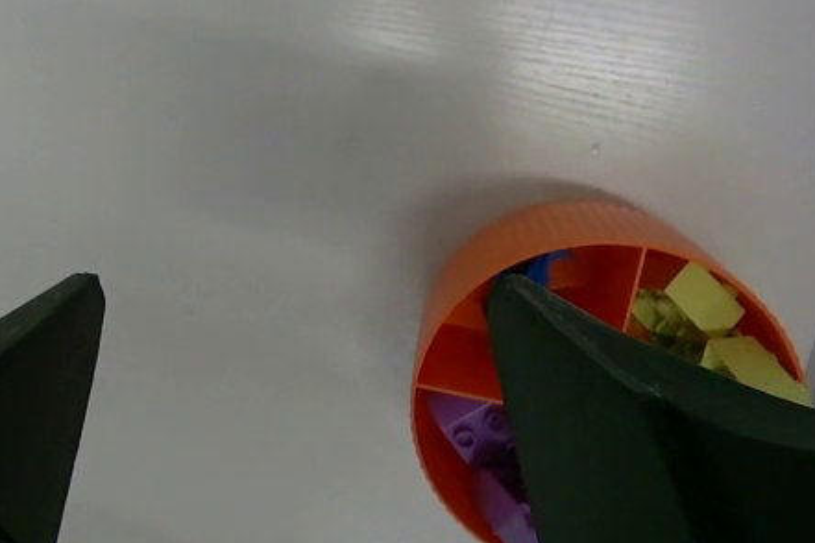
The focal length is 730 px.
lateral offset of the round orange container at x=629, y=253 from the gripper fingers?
Right by 5.0 inches.
